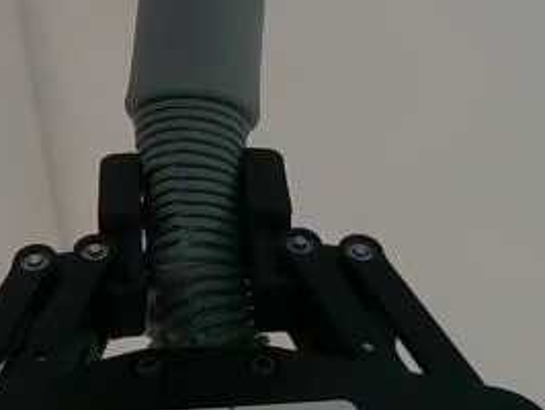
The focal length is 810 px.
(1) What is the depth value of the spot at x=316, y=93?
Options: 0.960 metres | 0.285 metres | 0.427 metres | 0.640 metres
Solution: 0.427 metres
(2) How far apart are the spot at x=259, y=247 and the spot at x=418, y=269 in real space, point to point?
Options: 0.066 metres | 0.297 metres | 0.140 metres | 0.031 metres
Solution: 0.297 metres
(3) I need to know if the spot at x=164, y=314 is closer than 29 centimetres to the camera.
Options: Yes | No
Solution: Yes
